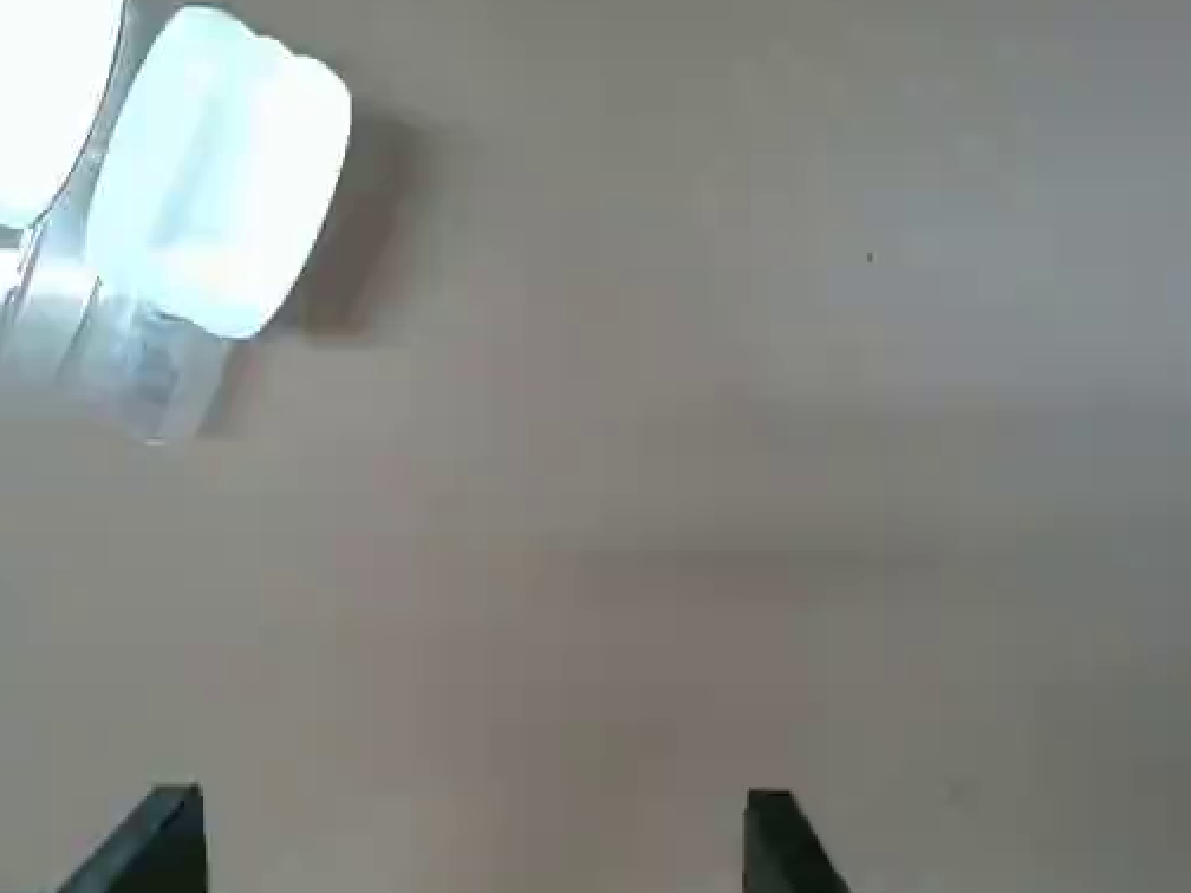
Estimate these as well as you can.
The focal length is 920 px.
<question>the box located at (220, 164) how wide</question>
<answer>4.5 in</answer>
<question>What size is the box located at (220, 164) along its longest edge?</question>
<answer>6.3 in</answer>
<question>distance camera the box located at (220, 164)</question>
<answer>18.9 in</answer>
